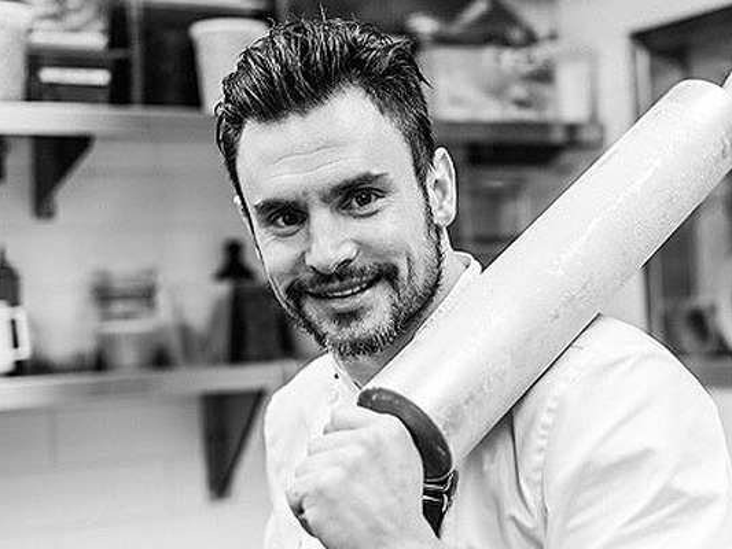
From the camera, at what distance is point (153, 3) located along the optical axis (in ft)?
7.68

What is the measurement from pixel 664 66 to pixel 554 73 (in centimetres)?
22

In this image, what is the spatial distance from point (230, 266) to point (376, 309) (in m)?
1.16

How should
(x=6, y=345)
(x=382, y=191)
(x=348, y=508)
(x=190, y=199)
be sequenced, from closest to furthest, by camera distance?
(x=348, y=508) < (x=382, y=191) < (x=6, y=345) < (x=190, y=199)

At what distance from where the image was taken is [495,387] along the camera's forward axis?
1.12 metres

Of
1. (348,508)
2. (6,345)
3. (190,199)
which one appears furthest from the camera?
(190,199)

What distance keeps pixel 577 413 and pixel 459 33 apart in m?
1.50

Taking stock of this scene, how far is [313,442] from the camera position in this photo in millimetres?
1100

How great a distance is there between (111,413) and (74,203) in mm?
390

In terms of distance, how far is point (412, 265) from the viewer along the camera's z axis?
4.29 feet

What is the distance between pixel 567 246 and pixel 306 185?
26cm

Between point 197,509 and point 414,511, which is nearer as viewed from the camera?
point 414,511

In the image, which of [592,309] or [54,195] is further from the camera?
[54,195]

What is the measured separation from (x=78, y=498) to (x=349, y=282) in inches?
49.6

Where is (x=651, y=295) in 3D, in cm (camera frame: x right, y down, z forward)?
(56, 4, 255)

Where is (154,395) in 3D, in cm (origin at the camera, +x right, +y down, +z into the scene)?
(-37, 22, 233)

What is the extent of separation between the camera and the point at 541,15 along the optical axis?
2.82 m

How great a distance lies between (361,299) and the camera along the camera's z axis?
50.8 inches

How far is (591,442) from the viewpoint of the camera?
1180 millimetres

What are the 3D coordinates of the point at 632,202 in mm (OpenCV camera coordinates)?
(245, -66, 1206)

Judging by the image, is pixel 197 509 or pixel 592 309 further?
pixel 197 509

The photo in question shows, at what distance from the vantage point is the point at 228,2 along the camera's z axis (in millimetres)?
2397

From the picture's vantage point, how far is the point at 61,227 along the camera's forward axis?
7.75 feet
